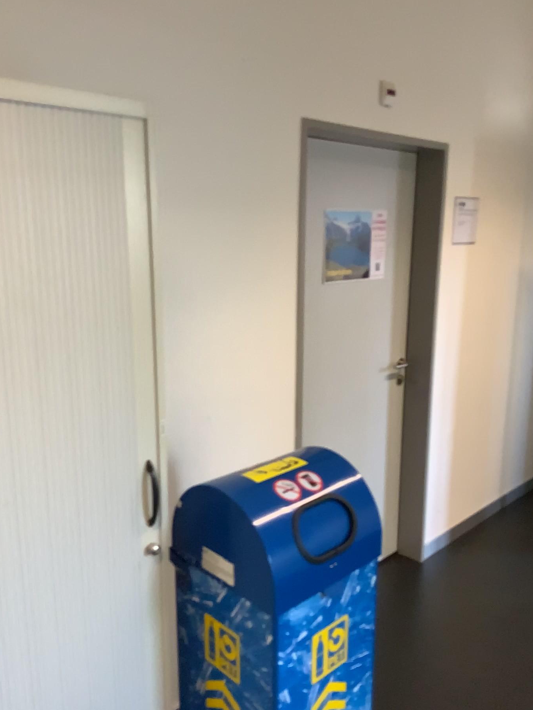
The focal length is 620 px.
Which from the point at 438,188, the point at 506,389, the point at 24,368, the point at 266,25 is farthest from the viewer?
the point at 506,389

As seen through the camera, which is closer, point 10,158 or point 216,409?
point 10,158

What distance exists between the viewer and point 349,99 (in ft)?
7.47

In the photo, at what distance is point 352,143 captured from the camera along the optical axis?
2.50 metres

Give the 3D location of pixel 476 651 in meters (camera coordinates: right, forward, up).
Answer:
(0.83, 2.46, -1.17)

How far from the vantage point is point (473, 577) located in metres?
2.98

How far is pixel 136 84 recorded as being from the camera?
1646mm

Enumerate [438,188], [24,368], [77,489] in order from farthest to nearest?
1. [438,188]
2. [77,489]
3. [24,368]

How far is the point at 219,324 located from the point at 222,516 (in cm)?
76

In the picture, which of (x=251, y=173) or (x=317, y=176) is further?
(x=317, y=176)

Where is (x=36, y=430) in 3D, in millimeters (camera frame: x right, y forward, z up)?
(-426, 1151, -140)

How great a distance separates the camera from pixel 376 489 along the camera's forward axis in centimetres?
311

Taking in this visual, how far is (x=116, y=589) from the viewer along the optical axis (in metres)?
1.33

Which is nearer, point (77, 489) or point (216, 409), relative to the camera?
point (77, 489)

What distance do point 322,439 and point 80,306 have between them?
171 cm

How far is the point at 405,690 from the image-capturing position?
7.39 ft

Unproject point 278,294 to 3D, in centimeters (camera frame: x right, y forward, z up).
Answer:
(4, 219, 21)

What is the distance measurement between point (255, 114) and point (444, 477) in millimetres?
2151

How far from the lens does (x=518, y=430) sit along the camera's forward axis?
3.76 m

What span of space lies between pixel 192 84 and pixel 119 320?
89 centimetres

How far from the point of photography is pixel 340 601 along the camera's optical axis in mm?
1491

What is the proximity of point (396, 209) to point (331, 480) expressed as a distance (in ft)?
5.59

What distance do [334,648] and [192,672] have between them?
0.35 metres
